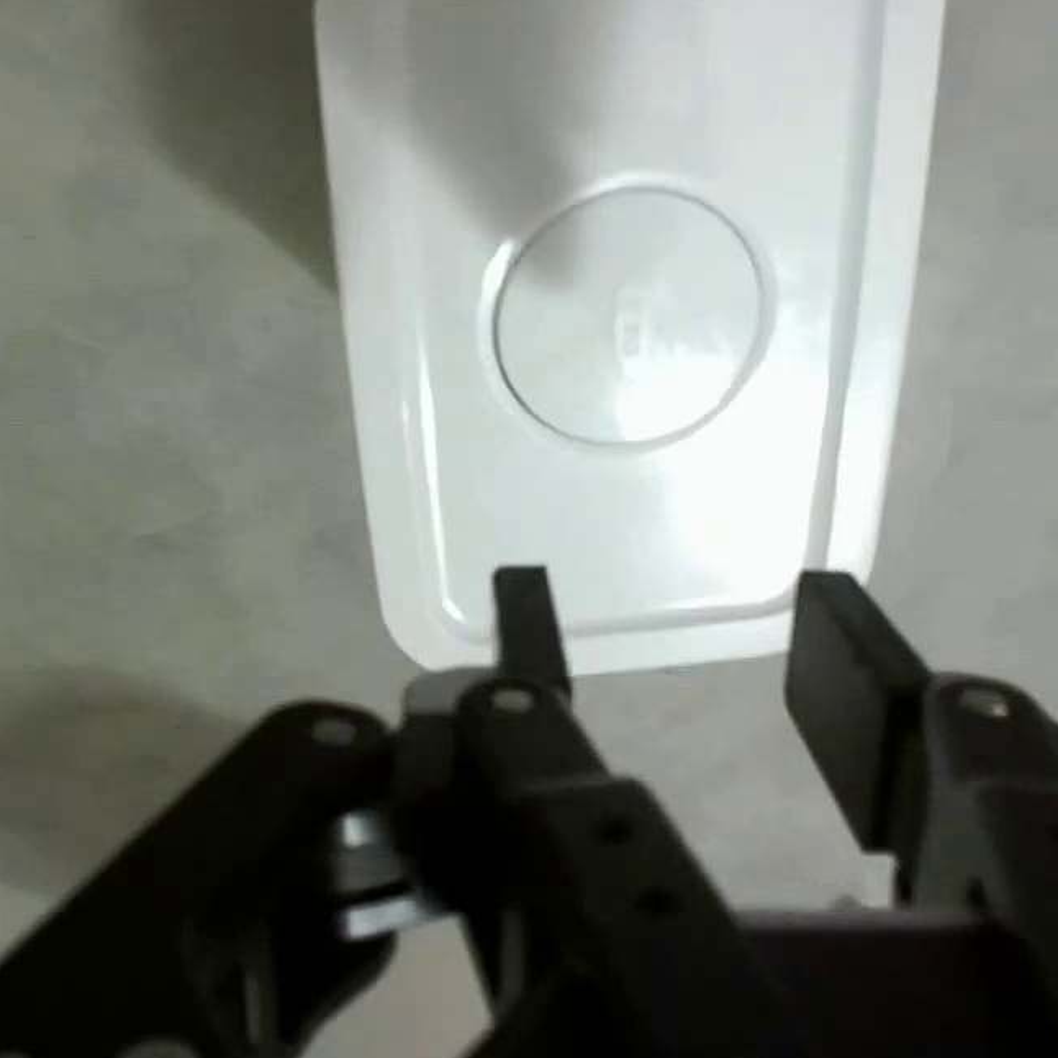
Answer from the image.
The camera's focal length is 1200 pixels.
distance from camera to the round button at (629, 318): 22.7 centimetres
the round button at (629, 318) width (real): 5.2 centimetres
